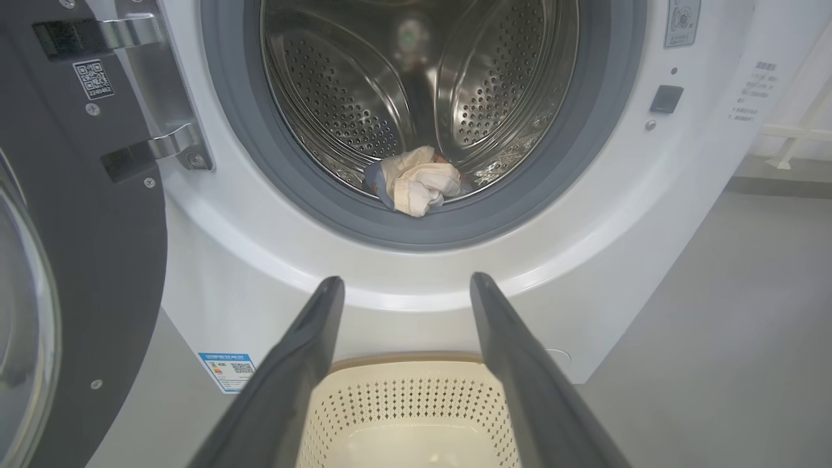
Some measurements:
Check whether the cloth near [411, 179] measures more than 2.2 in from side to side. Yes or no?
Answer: yes
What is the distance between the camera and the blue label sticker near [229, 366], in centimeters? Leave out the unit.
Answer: 42.2
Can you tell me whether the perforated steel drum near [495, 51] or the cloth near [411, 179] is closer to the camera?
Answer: cloth
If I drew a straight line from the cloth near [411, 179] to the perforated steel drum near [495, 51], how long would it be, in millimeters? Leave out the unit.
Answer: 296
